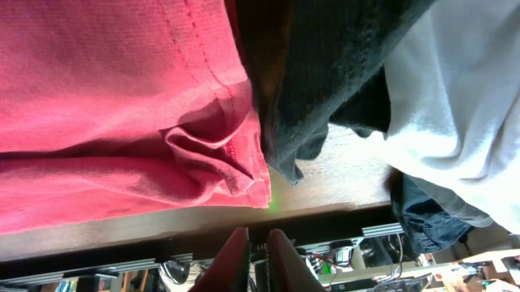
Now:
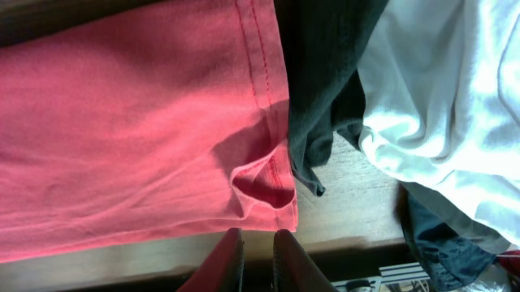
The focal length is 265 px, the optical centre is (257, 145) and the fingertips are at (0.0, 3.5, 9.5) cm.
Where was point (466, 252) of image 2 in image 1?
[449, 222]
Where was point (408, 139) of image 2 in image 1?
[435, 158]
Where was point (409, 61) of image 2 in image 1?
[455, 53]
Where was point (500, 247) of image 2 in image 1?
[485, 223]
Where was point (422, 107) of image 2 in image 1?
[462, 124]
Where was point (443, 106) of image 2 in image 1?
[489, 126]
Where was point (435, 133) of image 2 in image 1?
[473, 155]
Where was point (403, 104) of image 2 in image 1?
[441, 122]
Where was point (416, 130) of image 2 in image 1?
[449, 150]
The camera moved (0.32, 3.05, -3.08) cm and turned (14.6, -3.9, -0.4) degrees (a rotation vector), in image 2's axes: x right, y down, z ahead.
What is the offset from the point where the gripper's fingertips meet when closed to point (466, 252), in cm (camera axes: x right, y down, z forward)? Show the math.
Match in image 1: (449, 222)
Lens distortion: small
Corrected for the turn = (449, 222) rotated by (-14.6, 3.9, 0.4) degrees = (504, 312)
Parallax in y = 312 − 252 = 60 px
Pixels from centre = 312 − 145 = 167 px
Depth = (focal length × move down − pixels from centre × move ahead) ÷ parallax = (265 × 3.05 − 167 × (-3.08)) ÷ 60 = (808.25 − (-514.36)) ÷ 60 = 1322.61 ÷ 60 = 22.0 cm
Right of the camera ≈ 17.6 cm
Down from the camera ≈ 9.1 cm
Offset = (right, down, depth) − fingertips = (17.6, 9.1, 22.0) − (0.0, 3.5, 9.5) = (17.6, 5.6, 12.5) cm
Would the fingertips close on that exact spot? no
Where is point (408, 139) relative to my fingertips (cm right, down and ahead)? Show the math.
Match in image 1: (435, 158)
Lens distortion: small
Corrected for the turn = (435, 158) rotated by (-14.6, 3.9, 0.4) degrees = (472, 232)
Parallax in y = 232 − 139 = 93 px
Pixels from centre = 232 − 145 = 87 px
Depth = (focal length × move down − pixels from centre × move ahead) ÷ parallax = (265 × 3.05 − 87 × (-3.08)) ÷ 93 = (808.25 − (-267.96)) ÷ 93 = 1076.21 ÷ 93 = 11.6 cm
Right of the camera = (x − centre x) × depth ÷ focal length = (408 − 257) × 11.6 ÷ 265 = 6.6 cm
Down from the camera = (y − centre y) × depth ÷ focal length = (139 − 145) × 11.6 ÷ 265 = -0.3 cm
Offset = (right, down, depth) − fingertips = (6.6, -0.3, 11.6) − (0.0, 3.5, 9.5) = (6.6, -3.8, 2.1) cm
Would the fingertips close on that exact spot? no
